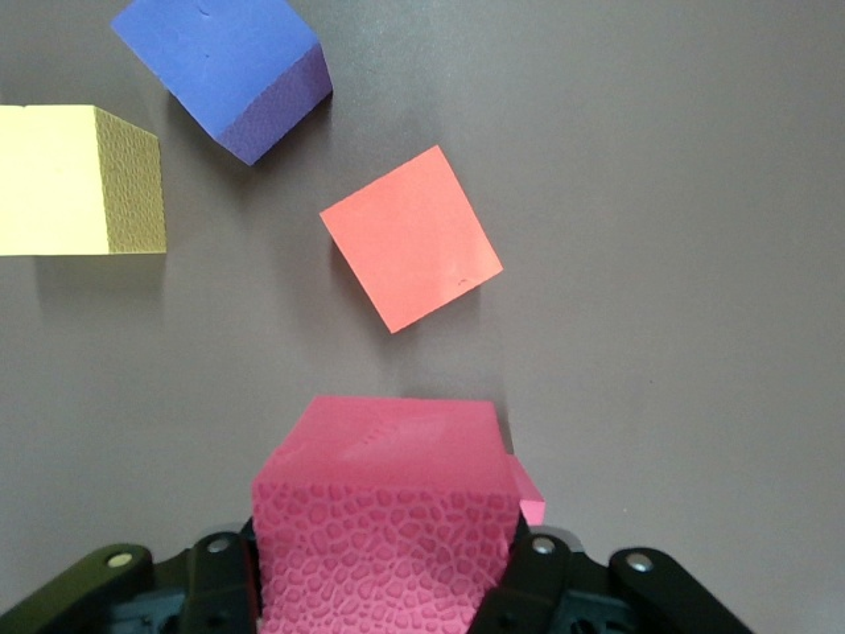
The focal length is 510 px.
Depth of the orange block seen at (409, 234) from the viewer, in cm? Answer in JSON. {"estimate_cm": 22.5}
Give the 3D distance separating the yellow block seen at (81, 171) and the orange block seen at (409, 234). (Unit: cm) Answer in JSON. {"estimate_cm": 13.8}
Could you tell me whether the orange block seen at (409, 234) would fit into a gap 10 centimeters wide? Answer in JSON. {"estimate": true}
